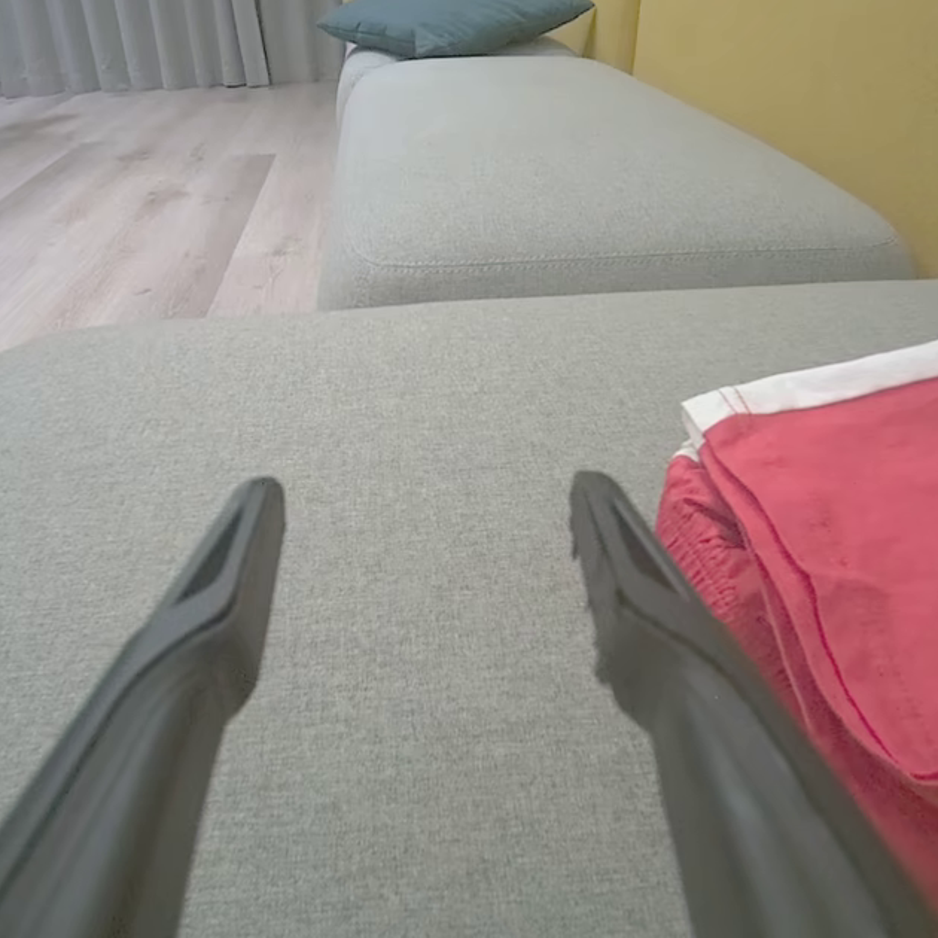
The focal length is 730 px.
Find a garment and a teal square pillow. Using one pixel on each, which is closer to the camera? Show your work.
Garment: at (929, 523), depth ≈ 19.3 cm
Teal square pillow: at (465, 12), depth ≈ 156.3 cm
Compare the depths: 19.3 < 156.3
Closer to the camera: garment
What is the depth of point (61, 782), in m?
0.06
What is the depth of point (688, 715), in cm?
7.0
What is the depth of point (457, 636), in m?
0.24
